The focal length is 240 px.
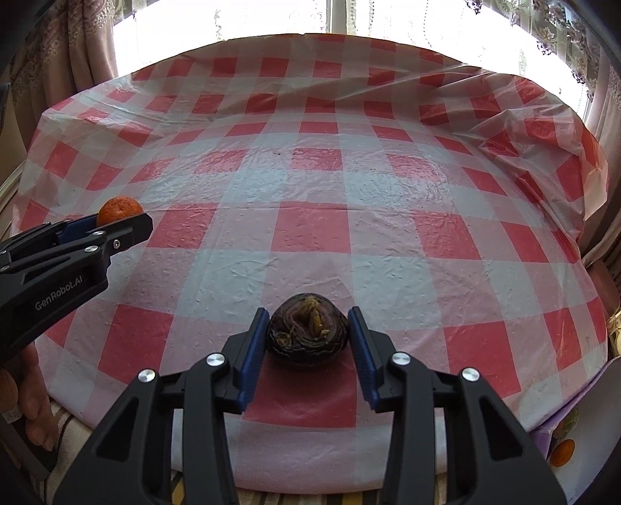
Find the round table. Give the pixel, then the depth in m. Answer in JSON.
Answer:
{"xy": [311, 155], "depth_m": 0.261}

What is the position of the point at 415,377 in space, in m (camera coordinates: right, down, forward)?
(0.034, 0.040, 0.065)

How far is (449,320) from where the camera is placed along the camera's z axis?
0.430 feet

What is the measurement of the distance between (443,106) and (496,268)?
0.37 meters

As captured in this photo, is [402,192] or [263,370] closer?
[263,370]

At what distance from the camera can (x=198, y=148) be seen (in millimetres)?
294

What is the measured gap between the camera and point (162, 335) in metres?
0.13

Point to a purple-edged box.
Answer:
(590, 434)

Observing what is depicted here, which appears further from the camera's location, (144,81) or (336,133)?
(144,81)

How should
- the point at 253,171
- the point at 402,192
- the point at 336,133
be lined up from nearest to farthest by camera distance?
the point at 402,192 → the point at 253,171 → the point at 336,133

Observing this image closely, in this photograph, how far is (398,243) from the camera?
0.17 metres

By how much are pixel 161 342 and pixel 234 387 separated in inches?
3.46

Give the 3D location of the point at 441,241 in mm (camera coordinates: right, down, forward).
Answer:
(108, -11, 174)

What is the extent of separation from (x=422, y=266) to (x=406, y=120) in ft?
1.18

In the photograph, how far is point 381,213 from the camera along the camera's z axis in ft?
0.64

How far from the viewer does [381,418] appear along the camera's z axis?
0.10 metres

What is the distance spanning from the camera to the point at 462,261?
0.16 metres

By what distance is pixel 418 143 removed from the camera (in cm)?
30.4

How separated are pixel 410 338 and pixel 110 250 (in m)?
0.18
